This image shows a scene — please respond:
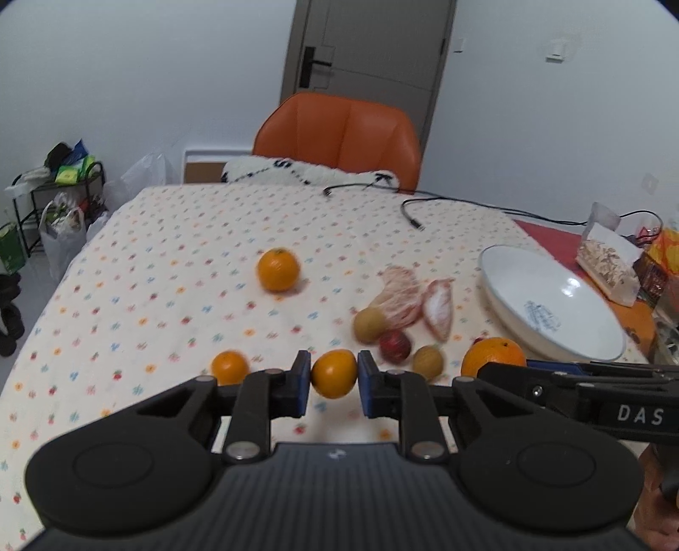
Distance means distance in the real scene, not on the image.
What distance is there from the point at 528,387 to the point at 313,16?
5.783 feet

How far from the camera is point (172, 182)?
4.515 ft

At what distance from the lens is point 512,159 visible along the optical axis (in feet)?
3.61

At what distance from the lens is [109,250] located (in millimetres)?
286

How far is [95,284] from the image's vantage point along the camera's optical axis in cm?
23.9

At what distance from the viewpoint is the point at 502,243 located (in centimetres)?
48.3

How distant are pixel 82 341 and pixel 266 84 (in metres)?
1.60

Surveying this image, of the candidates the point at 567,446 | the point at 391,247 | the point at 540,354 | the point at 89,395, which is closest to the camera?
the point at 567,446

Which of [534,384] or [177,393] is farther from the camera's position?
[534,384]

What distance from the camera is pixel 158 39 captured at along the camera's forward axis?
104.1cm

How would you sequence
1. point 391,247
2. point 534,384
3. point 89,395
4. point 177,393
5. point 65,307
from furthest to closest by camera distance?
point 391,247 > point 65,307 > point 89,395 > point 534,384 > point 177,393

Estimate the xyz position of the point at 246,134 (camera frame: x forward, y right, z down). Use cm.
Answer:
(150.1, -47.8, -79.2)

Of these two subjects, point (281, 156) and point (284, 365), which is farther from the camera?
point (281, 156)

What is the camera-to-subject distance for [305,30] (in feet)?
3.98

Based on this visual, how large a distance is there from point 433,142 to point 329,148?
105.9 centimetres

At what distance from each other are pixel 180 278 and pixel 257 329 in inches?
3.93

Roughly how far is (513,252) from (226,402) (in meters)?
0.39

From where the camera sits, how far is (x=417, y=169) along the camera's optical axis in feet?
2.63

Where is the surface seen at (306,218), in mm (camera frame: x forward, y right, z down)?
(420, -41, -88)

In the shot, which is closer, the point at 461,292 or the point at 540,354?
the point at 540,354

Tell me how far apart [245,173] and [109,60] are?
1.32 m

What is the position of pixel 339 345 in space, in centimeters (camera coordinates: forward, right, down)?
(23.9, 0.2, 4.8)

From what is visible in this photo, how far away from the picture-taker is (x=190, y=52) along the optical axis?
45.13 inches
